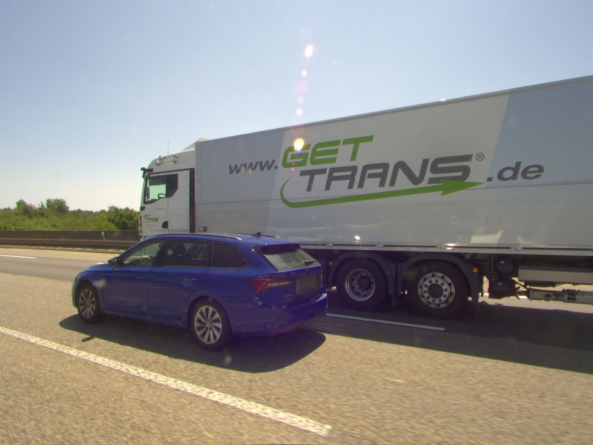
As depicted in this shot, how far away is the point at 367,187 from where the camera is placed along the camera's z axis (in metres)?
6.89

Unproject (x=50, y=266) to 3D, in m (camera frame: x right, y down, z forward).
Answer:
(-10.11, 1.74, 14.51)

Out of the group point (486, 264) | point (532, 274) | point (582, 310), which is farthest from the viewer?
point (582, 310)

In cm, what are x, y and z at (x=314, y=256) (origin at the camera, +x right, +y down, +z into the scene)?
(24, 45, 501)

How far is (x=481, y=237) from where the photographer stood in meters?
6.15

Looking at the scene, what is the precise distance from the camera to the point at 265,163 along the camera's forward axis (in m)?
7.99

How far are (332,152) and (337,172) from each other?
1.30ft

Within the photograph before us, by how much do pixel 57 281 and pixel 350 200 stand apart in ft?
29.8

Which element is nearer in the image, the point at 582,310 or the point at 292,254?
the point at 292,254

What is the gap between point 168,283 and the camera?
490cm

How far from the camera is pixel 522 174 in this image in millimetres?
5742

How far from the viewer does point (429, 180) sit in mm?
6371

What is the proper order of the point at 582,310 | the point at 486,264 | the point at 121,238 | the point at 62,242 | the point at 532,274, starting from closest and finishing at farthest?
the point at 532,274
the point at 486,264
the point at 582,310
the point at 121,238
the point at 62,242

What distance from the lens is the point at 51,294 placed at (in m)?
8.34

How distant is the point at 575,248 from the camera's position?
5.41m

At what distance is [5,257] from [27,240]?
12978mm

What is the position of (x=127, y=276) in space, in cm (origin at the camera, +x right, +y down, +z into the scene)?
(-255, 77, 537)

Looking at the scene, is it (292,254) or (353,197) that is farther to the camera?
(353,197)

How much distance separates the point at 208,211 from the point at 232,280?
4703 millimetres

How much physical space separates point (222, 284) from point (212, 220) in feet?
14.9

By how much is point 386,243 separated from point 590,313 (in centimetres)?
411

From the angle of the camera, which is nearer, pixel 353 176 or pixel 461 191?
pixel 461 191

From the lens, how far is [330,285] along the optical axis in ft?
16.6
